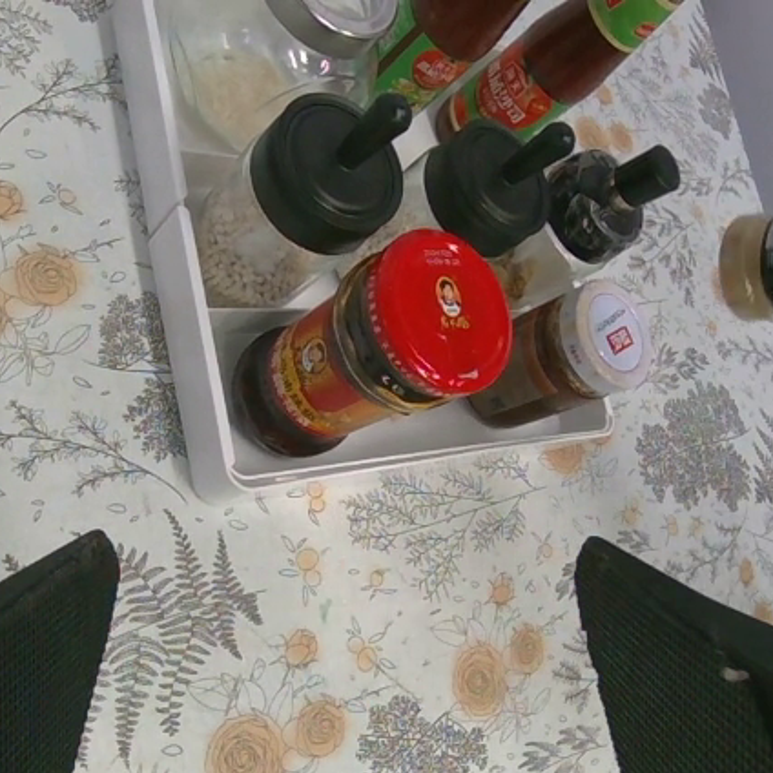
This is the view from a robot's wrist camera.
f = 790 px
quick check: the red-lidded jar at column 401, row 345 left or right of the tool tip right
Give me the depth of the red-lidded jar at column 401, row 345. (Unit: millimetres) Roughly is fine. 282 millimetres
